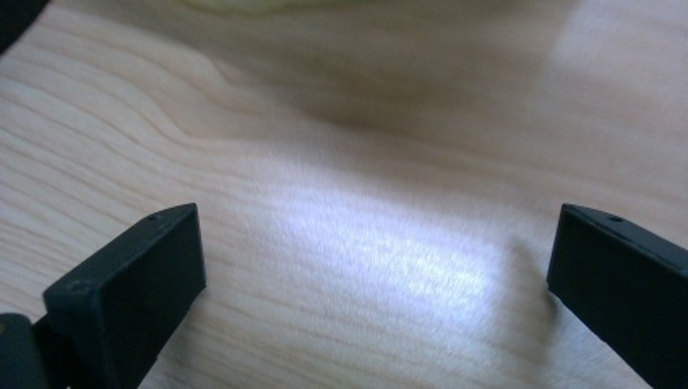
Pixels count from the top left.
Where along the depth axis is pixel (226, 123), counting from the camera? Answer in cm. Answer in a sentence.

From the lens, pixel (226, 123) is about 12 centimetres away.

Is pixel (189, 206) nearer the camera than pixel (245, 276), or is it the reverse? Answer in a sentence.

Looking at pixel (189, 206) and pixel (245, 276), what sits nearer the lens is pixel (189, 206).

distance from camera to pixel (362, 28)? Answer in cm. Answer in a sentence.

Pixel (362, 28) sits 14 centimetres from the camera.

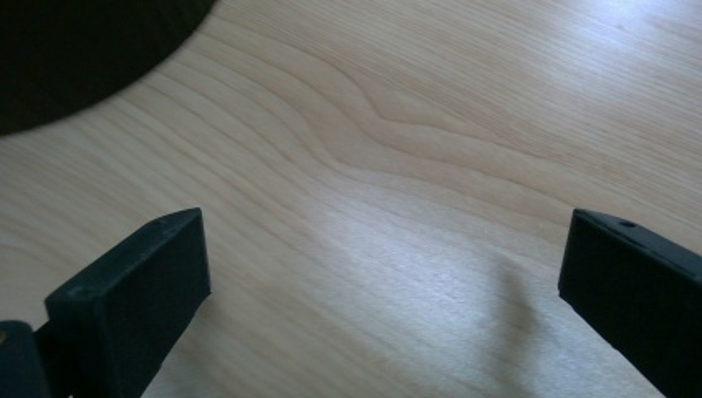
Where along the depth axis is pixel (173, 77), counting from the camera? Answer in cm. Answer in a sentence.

From the lens, pixel (173, 77) is about 15 centimetres away.

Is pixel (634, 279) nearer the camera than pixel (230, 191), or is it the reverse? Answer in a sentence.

Looking at pixel (634, 279) and pixel (230, 191), what sits nearer the lens is pixel (634, 279).

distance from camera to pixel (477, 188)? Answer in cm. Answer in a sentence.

Pixel (477, 188) sits 12 centimetres from the camera.

